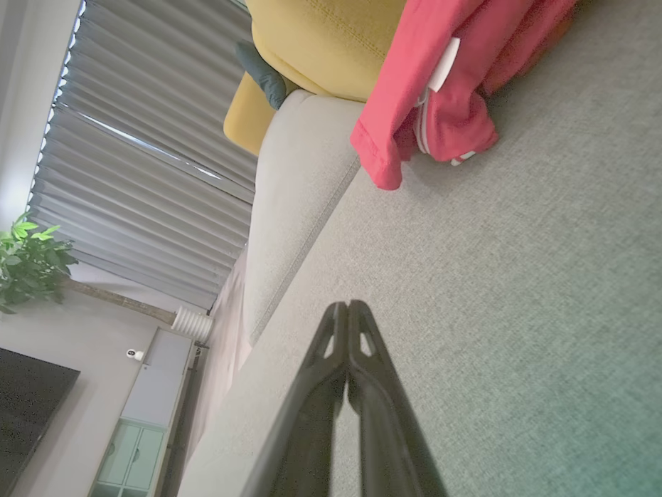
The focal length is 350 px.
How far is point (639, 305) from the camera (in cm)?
11.7
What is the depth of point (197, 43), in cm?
312.0
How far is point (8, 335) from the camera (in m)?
2.684
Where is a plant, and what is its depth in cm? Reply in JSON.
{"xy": [20, 260], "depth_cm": 282.1}
